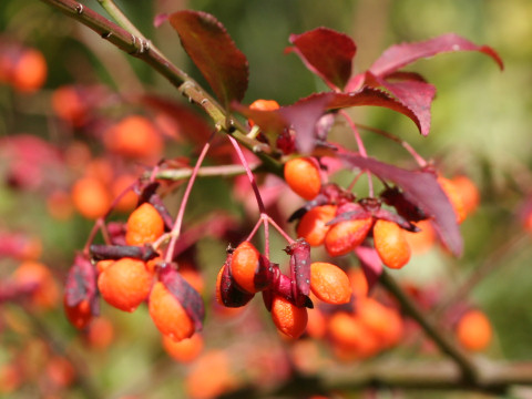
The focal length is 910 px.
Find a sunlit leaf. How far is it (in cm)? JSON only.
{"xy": [213, 53], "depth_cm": 11.4}
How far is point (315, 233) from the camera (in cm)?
12.1
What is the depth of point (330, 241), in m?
0.118
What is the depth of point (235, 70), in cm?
11.5
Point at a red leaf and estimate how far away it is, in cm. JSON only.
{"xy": [426, 51], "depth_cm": 13.1}
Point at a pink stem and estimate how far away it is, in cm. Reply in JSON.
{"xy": [184, 203], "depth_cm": 11.8}
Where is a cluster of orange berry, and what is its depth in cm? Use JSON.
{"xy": [359, 215], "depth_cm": 11.9}
